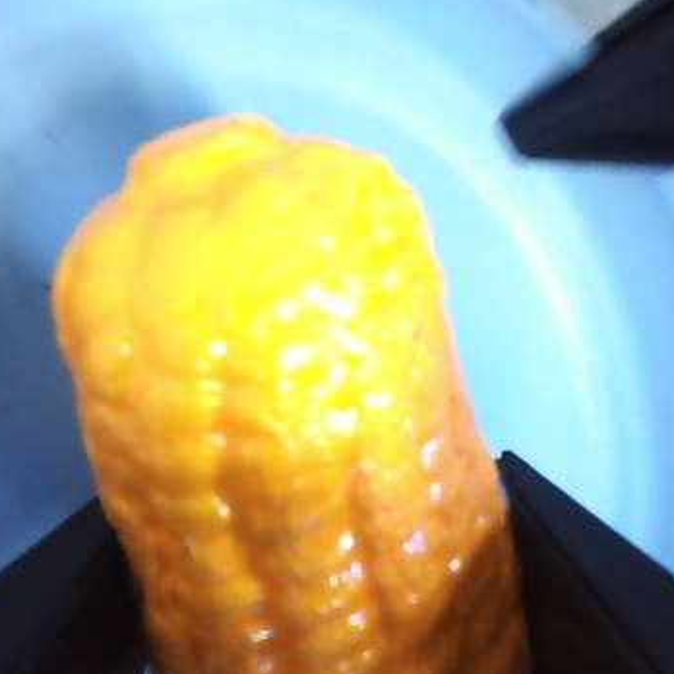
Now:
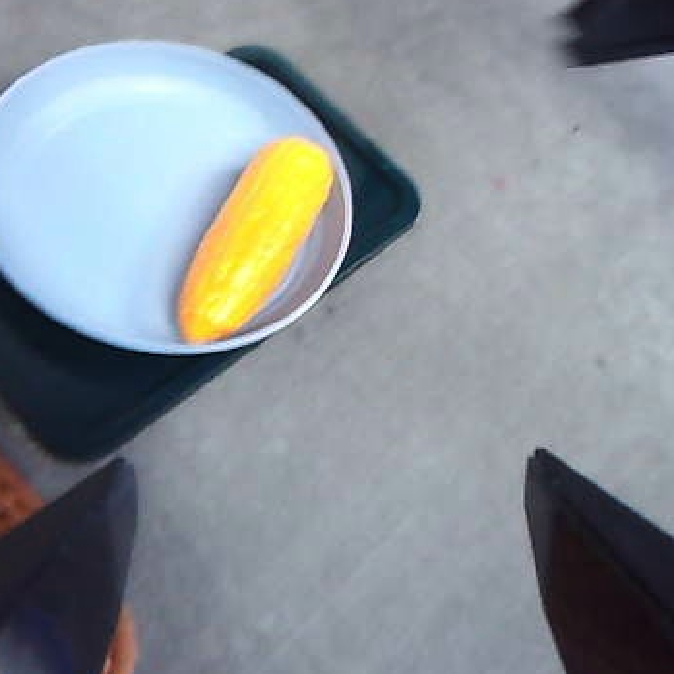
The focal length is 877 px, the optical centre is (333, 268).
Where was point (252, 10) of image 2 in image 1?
out of view
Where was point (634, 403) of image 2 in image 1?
out of view
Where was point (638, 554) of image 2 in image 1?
on the gripper
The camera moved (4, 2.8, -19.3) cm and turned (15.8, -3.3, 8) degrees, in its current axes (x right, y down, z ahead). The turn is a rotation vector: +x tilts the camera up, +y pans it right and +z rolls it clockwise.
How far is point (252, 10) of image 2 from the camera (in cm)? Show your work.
Same point in image 1: out of view, so can't triangulate
Estimated depth ≈ 61.2 cm
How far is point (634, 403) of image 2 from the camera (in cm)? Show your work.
Same point in image 1: out of view, so can't triangulate
Estimated depth ≈ 51.9 cm
